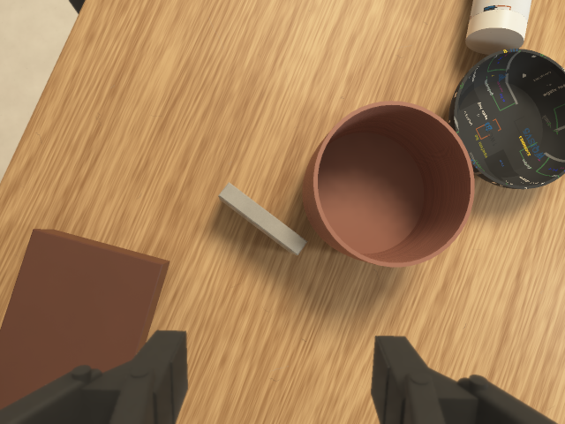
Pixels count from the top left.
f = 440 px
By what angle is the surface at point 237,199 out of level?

0 deg

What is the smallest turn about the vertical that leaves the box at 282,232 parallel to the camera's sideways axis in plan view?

37 deg

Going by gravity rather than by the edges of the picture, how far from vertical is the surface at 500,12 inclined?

65 deg

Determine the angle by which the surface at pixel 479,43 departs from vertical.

0 deg

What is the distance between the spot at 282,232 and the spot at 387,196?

0.10 m

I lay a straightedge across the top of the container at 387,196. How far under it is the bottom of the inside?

0.07 m

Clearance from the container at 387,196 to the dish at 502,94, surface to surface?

0.02 m

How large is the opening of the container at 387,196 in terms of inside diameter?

0.11 m

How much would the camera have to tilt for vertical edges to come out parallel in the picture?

83 deg

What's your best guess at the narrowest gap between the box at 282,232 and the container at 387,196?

0.01 m

